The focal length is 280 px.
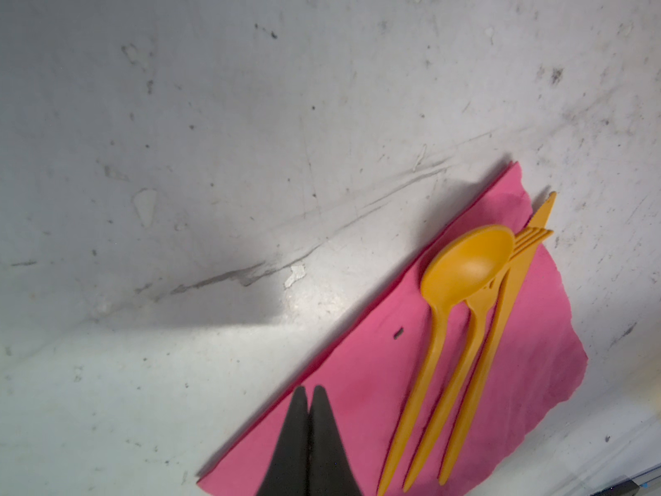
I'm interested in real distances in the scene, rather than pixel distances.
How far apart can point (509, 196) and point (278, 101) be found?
112 millimetres

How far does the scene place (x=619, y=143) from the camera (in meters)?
0.158

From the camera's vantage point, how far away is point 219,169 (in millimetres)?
87

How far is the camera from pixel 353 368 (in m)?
0.135

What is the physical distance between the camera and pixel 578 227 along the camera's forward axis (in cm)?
17.0

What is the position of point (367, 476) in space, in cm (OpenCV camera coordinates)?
(2.2, 13.0, 17.3)

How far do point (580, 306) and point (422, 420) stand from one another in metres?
0.132

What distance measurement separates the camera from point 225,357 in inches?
4.38

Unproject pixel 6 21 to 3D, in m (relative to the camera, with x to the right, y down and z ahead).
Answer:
(-0.075, -0.049, 0.059)

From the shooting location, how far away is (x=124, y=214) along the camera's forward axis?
0.265 ft

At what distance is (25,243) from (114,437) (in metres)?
0.077

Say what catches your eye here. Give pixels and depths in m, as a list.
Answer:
- knife [500, 321]: 0.164 m
- spoon [468, 265]: 0.126 m
- fork [476, 331]: 0.153 m

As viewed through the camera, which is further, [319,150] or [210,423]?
[210,423]

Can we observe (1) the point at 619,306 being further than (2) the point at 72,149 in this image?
Yes

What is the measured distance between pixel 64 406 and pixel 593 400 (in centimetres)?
38.5

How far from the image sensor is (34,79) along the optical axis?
0.209 feet

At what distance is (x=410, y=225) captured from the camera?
0.406 feet

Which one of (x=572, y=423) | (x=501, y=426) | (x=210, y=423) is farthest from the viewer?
(x=572, y=423)
